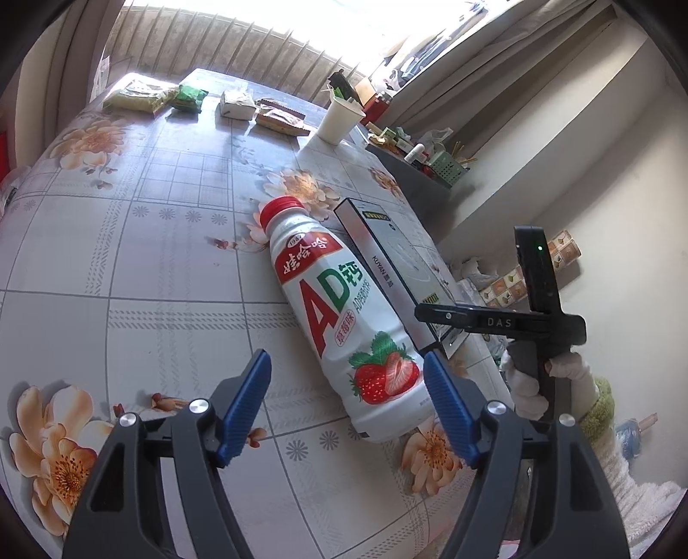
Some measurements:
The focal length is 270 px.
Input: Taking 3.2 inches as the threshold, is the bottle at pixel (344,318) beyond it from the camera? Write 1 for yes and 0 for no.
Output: 1
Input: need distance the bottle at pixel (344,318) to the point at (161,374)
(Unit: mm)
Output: About 119 millimeters
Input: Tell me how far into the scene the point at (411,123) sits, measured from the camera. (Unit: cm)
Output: About 114.9 centimeters
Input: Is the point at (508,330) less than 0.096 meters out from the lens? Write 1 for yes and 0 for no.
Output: 0
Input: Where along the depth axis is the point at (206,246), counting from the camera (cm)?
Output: About 19.3 centimeters
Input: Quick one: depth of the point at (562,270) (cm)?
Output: About 126.8 centimeters
